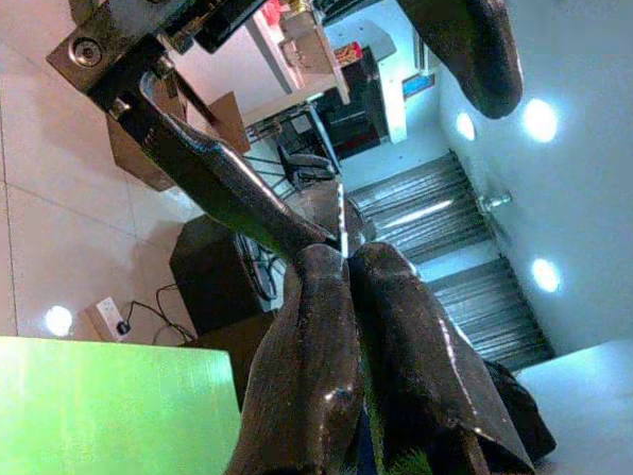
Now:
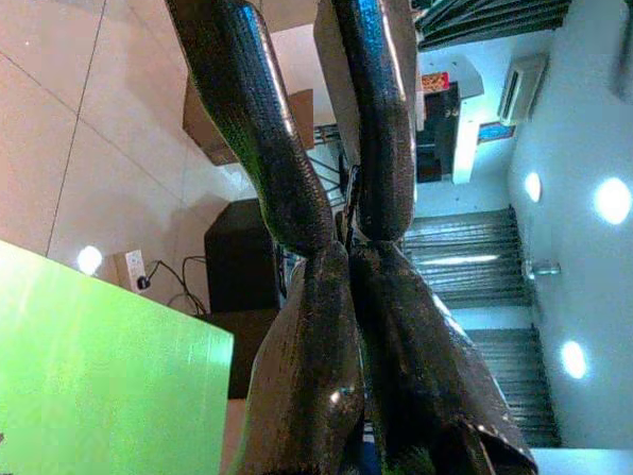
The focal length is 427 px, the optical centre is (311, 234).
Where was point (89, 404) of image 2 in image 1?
[113, 459]
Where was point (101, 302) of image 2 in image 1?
[94, 361]
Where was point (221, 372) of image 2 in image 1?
[227, 389]
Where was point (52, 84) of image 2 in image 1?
out of view
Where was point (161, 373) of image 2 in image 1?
[172, 409]
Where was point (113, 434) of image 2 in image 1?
out of view
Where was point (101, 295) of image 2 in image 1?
[92, 355]
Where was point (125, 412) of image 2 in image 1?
[149, 456]
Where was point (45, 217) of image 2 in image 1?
[3, 294]
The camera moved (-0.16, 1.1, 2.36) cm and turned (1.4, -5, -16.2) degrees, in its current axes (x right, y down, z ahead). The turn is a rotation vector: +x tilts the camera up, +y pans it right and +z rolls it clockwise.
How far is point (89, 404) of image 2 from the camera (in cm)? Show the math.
In image 1: (113, 459)
Lens distortion: small
With the camera's turn undone = (113, 459) rotated by (-1.4, 5, 16.2) degrees = (100, 405)
Disparity in x = 100 - 89 = 11 px
Pixels from centre = 100 - 311 = -211 px
Depth = (focal length * move right - pixels from centre * move ahead) / disparity = (427 * (-0.16) - (-211) * 2.36) / 11 = (-68.32 - (-497.96)) / 11 = 429.64 / 11 = 39.1 cm
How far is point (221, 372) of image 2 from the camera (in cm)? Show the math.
In image 1: (227, 389)
Lens distortion: small
With the camera's turn undone = (227, 389) rotated by (-1.4, 5, 16.2) degrees = (223, 374)
Disparity in x = 223 - 221 = 2 px, too small to triangulate
Depth by eye: about 64.7 cm
